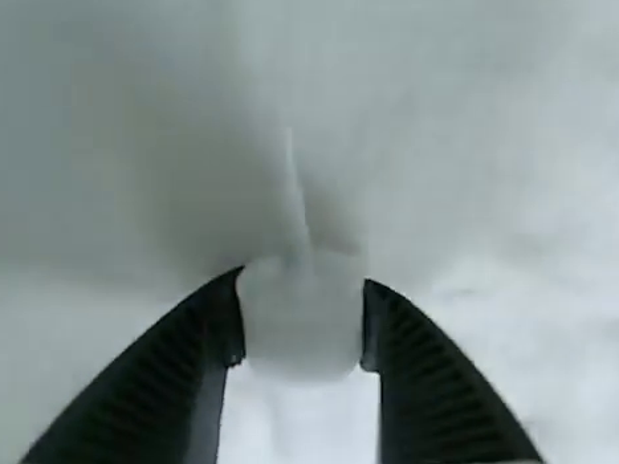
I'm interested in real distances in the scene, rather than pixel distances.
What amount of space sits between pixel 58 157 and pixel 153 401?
0.171 feet

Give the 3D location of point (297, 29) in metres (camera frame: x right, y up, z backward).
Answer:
(-0.002, 0.038, -0.114)

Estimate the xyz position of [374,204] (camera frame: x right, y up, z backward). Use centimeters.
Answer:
(1.4, 0.6, -12.6)

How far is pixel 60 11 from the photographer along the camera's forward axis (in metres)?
0.11

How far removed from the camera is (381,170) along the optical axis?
0.12m

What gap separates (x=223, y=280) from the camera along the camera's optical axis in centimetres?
12.4

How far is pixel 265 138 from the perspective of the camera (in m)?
0.12

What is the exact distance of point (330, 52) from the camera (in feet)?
0.38

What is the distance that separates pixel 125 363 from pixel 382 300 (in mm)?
51

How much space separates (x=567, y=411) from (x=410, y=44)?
0.10 meters

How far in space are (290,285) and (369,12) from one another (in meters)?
0.06

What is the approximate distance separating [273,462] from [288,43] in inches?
3.94

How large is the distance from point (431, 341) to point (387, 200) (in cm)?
3.2

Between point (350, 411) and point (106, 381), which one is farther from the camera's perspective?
point (350, 411)

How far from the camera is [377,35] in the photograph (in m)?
0.12

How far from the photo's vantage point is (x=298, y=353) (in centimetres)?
12.4

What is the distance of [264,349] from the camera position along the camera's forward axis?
0.12 metres

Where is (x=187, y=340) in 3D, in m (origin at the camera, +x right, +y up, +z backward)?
(-0.022, -0.020, -0.109)

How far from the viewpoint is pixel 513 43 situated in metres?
0.12
